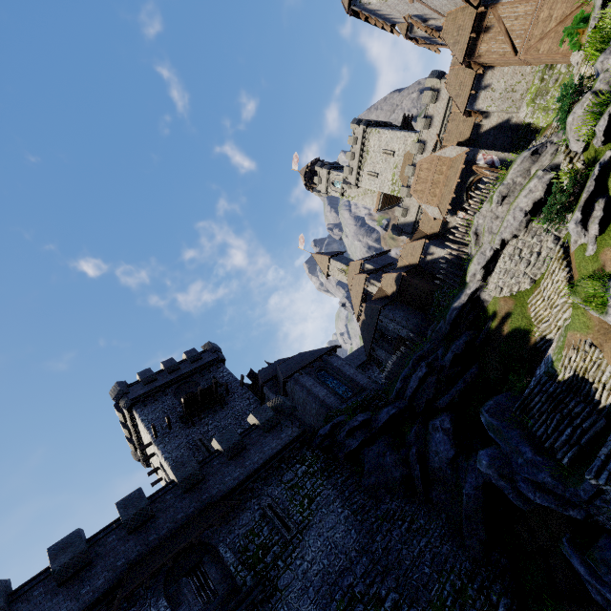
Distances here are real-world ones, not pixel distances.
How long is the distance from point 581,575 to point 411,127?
2372 inches

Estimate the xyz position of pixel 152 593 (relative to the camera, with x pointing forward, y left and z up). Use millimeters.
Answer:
(14406, 7226, -13573)

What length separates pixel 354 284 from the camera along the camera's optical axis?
42.5m

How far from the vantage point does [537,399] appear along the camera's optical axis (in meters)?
14.0

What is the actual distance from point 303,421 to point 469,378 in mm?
11840

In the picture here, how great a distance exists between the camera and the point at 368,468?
1973 cm

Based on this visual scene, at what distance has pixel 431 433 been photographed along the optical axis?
62.2 feet

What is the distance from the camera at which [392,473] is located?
19.0 meters

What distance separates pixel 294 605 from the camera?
1445 cm

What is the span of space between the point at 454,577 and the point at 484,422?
7626 millimetres

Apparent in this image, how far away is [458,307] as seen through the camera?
22344 millimetres

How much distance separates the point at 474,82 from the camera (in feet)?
81.5

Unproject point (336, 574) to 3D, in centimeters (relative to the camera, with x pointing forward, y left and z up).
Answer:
(1558, -158, -1370)

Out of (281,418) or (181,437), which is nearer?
(281,418)

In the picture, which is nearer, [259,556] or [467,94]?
[259,556]

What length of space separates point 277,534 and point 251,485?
2968mm

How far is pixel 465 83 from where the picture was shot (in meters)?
25.4

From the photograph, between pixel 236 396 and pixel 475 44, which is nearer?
pixel 475 44

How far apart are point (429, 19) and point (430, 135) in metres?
17.6

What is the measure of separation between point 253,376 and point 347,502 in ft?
62.3

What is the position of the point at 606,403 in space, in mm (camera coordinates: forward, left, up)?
(10961, -10807, -3511)

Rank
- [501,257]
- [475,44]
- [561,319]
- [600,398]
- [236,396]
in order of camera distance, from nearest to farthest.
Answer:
1. [600,398]
2. [561,319]
3. [501,257]
4. [475,44]
5. [236,396]

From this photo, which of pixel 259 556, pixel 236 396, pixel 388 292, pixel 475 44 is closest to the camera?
pixel 259 556
